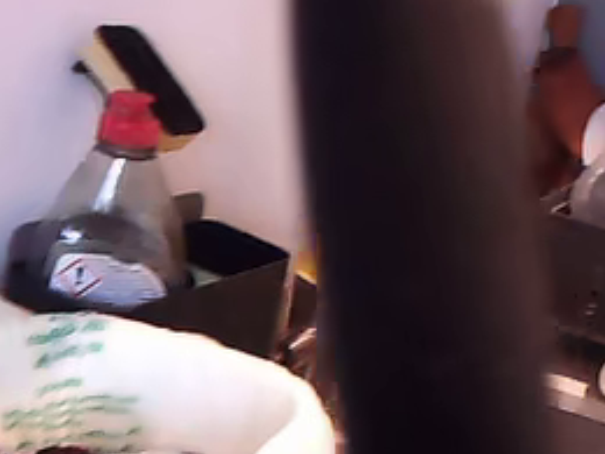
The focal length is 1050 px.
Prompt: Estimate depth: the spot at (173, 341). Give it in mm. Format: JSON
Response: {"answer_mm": 546}

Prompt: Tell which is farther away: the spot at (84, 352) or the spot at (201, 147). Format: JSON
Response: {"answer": "spot at (201, 147)"}

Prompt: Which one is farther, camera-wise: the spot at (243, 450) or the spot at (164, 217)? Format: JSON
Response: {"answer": "spot at (164, 217)"}

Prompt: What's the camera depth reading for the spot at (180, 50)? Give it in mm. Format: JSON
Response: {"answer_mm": 728}

